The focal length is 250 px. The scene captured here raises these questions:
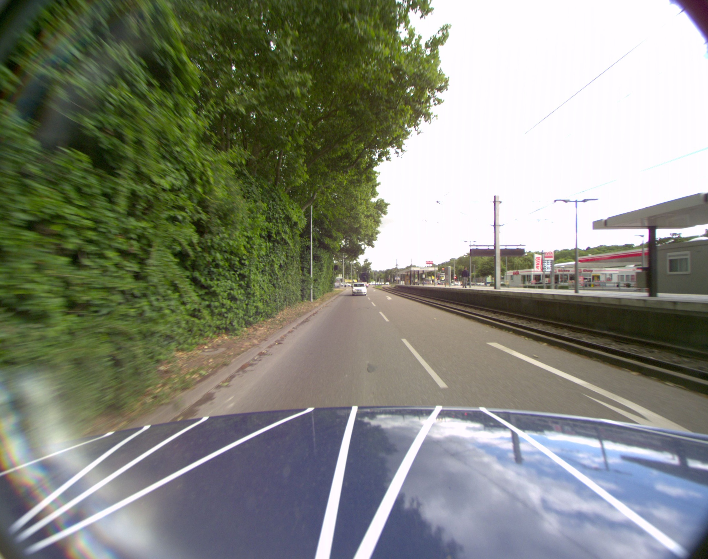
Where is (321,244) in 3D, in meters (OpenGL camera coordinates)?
(-2.58, 2.85, -18.93)

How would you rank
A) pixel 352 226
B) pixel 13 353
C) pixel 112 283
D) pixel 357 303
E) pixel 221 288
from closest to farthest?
pixel 13 353, pixel 112 283, pixel 221 288, pixel 357 303, pixel 352 226

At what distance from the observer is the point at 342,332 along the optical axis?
821cm

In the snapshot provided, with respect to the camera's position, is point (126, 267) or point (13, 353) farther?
point (126, 267)

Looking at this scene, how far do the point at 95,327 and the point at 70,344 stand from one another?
233 mm

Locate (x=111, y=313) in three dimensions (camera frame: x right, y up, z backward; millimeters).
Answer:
(-2643, -334, -2691)

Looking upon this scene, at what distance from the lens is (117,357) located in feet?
7.21

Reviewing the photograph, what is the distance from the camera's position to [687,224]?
285 inches

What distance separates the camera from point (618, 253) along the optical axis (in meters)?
37.7

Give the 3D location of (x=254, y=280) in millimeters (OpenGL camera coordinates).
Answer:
(-2846, 52, -7027)

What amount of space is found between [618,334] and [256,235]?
37.6 ft

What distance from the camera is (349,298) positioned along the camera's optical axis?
23.9m

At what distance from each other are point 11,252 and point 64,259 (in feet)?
1.32

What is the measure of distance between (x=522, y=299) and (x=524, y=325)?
2.02 metres

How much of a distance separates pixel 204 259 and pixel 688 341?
37.5 ft

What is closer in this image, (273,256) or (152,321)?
(152,321)

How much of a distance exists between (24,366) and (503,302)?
16280 mm

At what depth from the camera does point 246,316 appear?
7.01 meters

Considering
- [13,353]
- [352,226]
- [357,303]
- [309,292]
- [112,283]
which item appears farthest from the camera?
[352,226]

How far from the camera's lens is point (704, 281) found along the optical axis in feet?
37.1

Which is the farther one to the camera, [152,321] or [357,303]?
[357,303]

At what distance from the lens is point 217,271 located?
19.9 feet

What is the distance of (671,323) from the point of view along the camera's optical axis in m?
6.46
